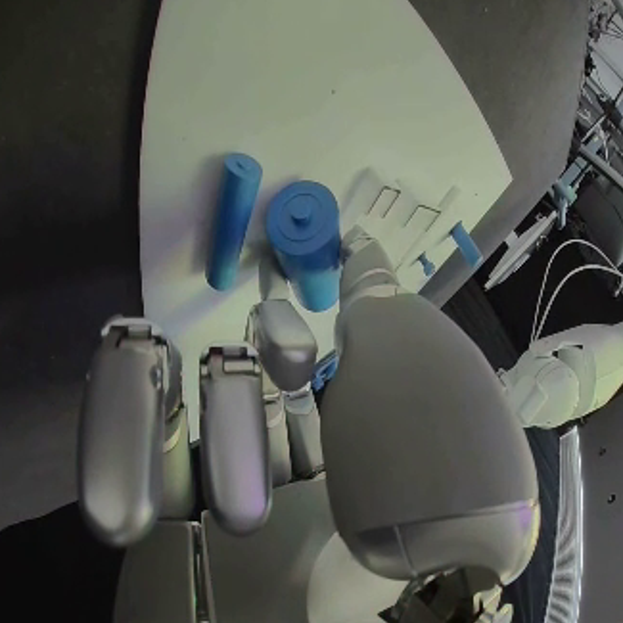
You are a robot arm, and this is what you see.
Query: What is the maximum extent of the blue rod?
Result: 2.0 inches.
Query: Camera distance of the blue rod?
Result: 3.5 inches.
